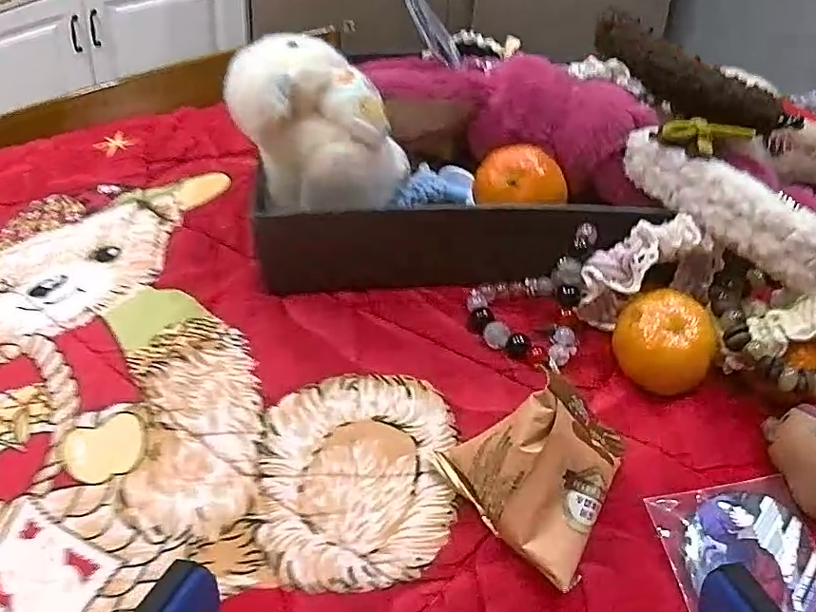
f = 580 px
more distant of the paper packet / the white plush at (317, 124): The white plush
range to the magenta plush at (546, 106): 0.255 m
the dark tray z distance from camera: 0.225 m
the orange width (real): 0.037 m
